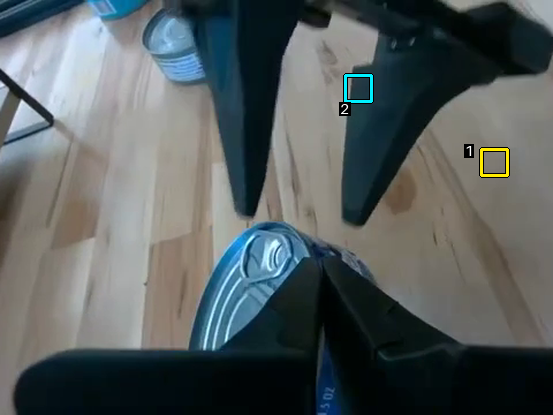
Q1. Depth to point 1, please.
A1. about 7.4 inches

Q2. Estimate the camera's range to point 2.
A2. about 6.5 inches

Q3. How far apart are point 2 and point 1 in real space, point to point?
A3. about 3.3 inches

